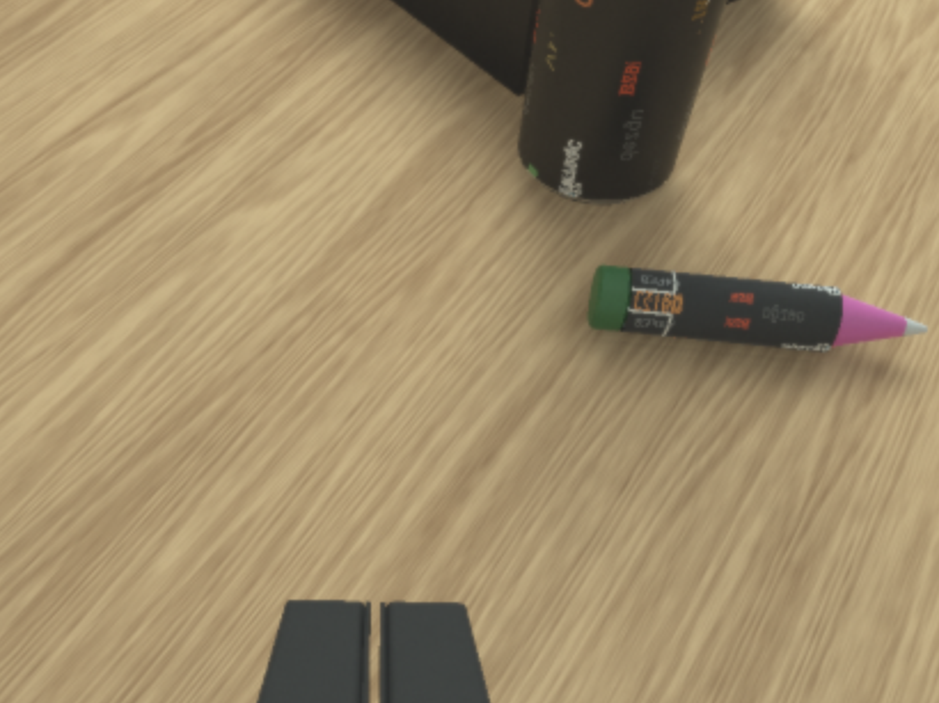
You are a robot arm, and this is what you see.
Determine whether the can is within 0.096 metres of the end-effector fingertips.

no

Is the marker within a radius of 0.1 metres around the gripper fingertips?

no

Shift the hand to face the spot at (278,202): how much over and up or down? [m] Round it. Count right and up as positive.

[-0.03, +0.00]

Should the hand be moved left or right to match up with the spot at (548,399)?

right

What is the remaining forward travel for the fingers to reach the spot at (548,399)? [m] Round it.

0.16

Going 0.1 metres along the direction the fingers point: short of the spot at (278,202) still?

yes

